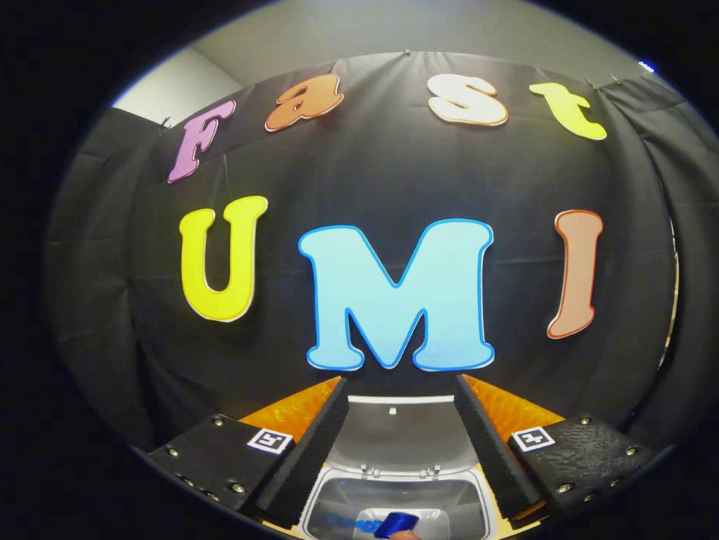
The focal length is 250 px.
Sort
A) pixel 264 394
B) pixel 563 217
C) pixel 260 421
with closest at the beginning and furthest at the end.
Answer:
1. pixel 260 421
2. pixel 563 217
3. pixel 264 394

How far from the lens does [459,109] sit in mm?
368

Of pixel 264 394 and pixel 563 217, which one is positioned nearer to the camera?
pixel 563 217

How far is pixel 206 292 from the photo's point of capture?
1.599 feet

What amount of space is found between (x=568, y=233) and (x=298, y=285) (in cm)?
52.8

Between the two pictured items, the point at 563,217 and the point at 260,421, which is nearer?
the point at 260,421

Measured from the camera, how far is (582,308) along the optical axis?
12.80 inches

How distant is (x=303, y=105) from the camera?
45.7 cm

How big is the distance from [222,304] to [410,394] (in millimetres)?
456

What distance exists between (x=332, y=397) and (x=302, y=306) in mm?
339

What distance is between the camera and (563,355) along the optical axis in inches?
13.59

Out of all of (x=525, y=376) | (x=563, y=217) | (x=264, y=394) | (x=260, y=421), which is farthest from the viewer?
(x=264, y=394)

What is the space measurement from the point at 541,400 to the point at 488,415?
0.539 m

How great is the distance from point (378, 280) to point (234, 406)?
643mm

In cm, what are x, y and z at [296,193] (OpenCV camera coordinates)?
(-12.9, -17.0, 44.0)

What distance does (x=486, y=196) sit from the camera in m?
0.357

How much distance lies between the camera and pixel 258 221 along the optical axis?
459 millimetres

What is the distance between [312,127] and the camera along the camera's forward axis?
0.441 m

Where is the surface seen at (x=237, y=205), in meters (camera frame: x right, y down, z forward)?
(-0.278, -0.162, 0.469)

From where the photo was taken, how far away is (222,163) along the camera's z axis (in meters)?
0.500

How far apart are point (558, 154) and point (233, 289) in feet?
2.504

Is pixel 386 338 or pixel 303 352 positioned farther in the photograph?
pixel 303 352

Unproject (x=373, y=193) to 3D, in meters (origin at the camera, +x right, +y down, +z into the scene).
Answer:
(0.021, -0.152, 0.403)
